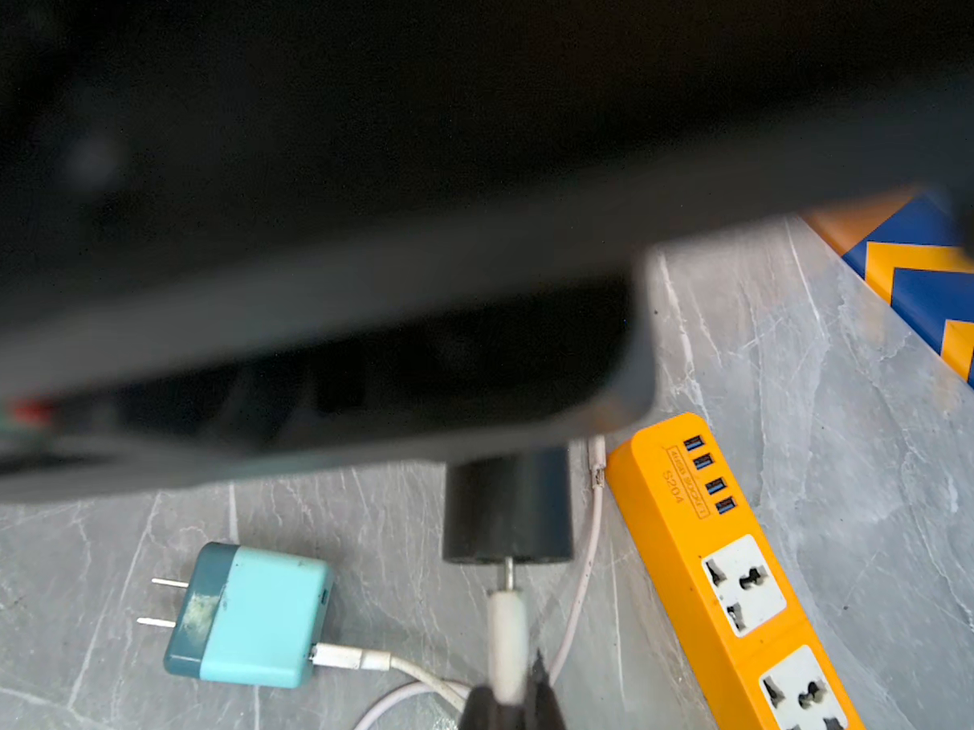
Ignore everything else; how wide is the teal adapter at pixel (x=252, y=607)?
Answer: Looks like 46 mm.
